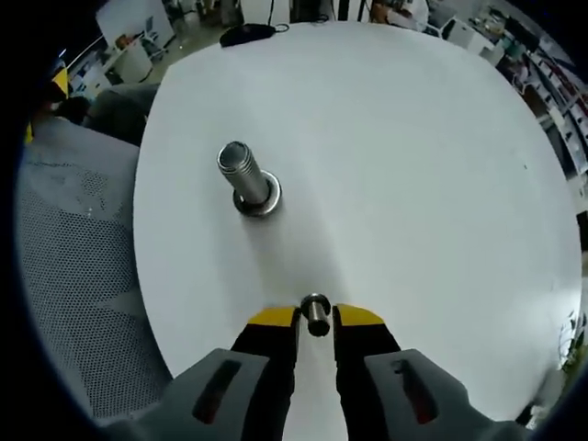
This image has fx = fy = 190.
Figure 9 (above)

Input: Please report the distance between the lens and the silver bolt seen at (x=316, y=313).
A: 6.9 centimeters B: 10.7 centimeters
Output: B
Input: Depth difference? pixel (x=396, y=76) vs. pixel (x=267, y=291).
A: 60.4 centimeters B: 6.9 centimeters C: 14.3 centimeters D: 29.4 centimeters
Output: B
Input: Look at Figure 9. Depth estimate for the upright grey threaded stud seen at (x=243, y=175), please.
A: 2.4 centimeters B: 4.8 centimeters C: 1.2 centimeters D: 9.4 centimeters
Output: D
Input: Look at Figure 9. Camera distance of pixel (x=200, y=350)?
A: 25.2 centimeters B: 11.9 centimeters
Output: B
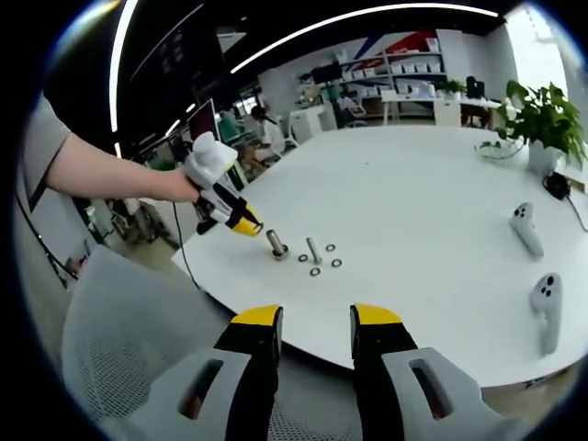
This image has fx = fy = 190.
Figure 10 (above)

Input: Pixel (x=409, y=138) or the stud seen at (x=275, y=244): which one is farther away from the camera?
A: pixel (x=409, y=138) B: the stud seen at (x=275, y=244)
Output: A
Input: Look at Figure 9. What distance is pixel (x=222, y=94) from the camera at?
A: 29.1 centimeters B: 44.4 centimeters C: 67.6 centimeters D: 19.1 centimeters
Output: D
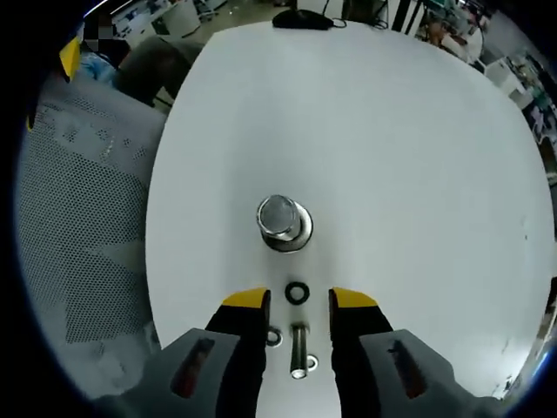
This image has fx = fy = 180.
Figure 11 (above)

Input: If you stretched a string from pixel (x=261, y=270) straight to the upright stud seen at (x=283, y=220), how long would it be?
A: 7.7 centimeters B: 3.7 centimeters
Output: A
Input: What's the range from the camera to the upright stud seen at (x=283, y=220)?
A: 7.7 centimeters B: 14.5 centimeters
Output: A
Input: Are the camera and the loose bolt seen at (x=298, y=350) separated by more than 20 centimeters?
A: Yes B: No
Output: B
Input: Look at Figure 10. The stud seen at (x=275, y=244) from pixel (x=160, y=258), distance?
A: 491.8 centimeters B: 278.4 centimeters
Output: B
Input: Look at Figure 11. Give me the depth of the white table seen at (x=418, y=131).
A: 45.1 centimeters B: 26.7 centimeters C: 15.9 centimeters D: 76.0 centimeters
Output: C
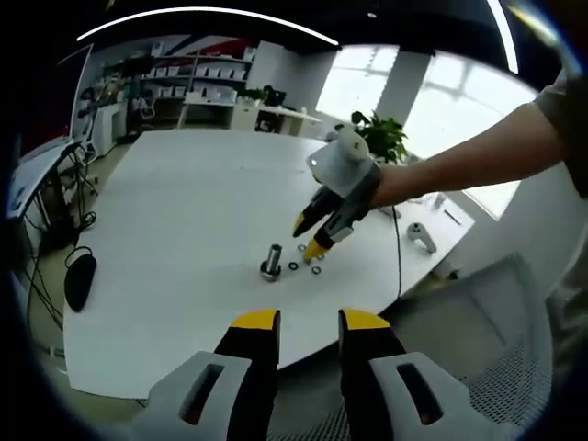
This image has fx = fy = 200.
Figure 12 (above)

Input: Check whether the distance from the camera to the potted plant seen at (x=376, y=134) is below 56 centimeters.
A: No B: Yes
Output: A
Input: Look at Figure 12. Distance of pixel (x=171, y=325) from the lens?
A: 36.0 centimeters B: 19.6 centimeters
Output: B
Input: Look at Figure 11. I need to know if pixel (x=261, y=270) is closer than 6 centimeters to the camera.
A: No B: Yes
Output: A
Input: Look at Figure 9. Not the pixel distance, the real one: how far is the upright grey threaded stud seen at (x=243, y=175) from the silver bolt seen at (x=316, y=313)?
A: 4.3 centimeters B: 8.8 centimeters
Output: B
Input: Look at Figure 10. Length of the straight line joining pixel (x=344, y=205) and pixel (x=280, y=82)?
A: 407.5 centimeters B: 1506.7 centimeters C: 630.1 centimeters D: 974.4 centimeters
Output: C
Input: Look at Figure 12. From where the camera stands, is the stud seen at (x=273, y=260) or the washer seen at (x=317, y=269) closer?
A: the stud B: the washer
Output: A
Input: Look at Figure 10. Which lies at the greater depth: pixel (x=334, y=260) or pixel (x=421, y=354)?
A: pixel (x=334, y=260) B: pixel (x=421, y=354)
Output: A
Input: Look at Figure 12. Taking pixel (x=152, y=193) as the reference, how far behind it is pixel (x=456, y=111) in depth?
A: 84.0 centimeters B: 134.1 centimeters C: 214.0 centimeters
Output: B
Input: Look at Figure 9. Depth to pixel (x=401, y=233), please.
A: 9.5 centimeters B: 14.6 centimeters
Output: B
